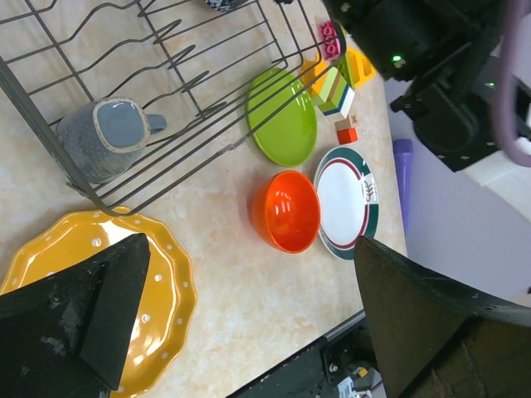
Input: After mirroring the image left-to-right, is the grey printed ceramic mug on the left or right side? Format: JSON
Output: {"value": "right"}
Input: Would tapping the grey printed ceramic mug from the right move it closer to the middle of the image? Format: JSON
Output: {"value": "no"}
